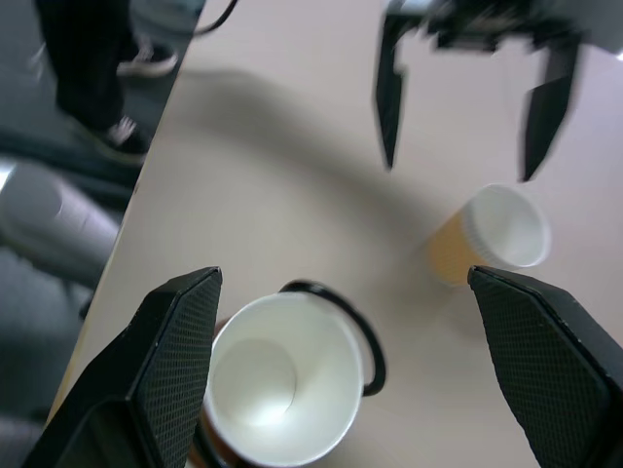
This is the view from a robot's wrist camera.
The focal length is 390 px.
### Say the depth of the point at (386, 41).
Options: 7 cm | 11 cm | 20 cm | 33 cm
20 cm

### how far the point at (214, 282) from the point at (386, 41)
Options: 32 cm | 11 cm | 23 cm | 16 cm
16 cm

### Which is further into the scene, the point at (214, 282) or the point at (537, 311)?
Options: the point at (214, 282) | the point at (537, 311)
the point at (214, 282)

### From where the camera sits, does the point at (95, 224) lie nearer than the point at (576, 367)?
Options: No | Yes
No

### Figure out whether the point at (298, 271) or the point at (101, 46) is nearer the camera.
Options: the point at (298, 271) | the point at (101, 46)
the point at (298, 271)

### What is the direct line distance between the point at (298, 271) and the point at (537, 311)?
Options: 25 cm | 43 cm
25 cm

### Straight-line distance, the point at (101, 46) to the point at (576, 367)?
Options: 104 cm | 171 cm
104 cm

